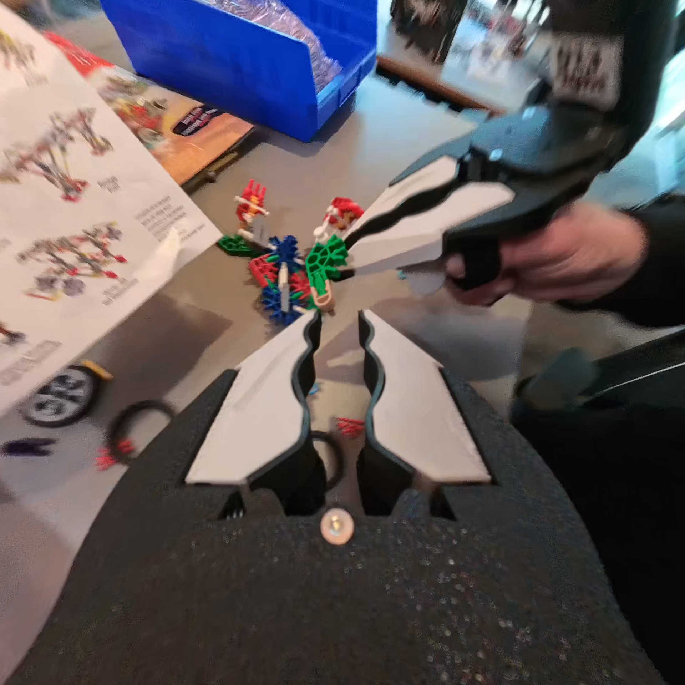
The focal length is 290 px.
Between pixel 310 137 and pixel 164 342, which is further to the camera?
pixel 310 137

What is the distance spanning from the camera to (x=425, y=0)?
1.22 meters

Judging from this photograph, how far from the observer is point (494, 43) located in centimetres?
146.5

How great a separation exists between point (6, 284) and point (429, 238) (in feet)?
0.65

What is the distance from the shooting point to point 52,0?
0.54 metres

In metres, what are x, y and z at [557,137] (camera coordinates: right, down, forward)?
(0.114, -0.108, 0.152)

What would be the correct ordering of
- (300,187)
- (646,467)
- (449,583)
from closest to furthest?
(449,583) → (646,467) → (300,187)

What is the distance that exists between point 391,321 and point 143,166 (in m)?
0.22

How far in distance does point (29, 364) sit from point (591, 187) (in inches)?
119.65

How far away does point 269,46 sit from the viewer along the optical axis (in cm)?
30.3

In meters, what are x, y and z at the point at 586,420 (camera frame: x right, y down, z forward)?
(0.210, 0.067, 0.247)

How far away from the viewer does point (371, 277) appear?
0.30 metres

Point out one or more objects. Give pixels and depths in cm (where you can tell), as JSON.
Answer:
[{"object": "tan clip", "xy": [324, 302], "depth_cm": 13.9}, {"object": "black tyre ring", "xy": [141, 426]}, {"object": "green connector", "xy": [326, 255], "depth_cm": 15.4}]

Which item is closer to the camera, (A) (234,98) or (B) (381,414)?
(B) (381,414)

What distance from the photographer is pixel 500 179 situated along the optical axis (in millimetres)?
154

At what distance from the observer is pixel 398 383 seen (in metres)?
0.09

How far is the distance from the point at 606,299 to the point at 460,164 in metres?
0.15

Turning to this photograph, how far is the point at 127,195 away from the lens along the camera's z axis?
0.16 m
